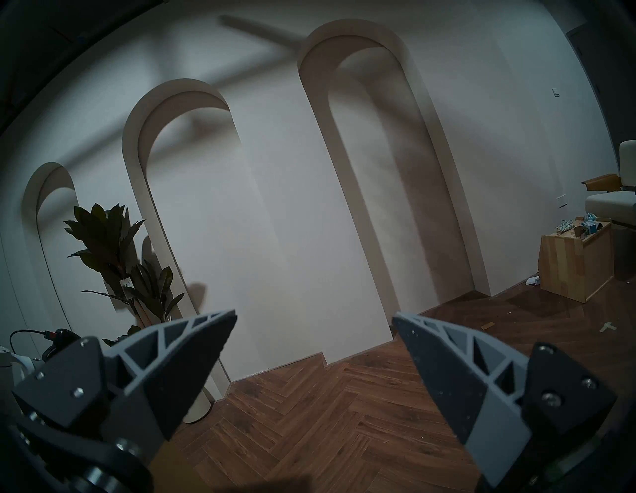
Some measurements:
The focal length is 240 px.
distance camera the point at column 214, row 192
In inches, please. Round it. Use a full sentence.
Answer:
The point at column 214, row 192 has a depth from the camera of 66 in.
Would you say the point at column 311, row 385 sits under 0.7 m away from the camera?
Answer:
nope
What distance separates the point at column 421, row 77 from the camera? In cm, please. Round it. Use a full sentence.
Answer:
From the lens, the point at column 421, row 77 is about 148 cm away.
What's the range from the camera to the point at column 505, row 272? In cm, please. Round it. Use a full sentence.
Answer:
The point at column 505, row 272 appears at a camera distance of 160 cm.
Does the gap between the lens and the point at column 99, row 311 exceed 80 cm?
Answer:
yep
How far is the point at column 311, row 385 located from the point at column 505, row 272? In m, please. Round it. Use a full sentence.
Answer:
The segment joining the point at column 311, row 385 and the point at column 505, row 272 has a length of 1.57 m.
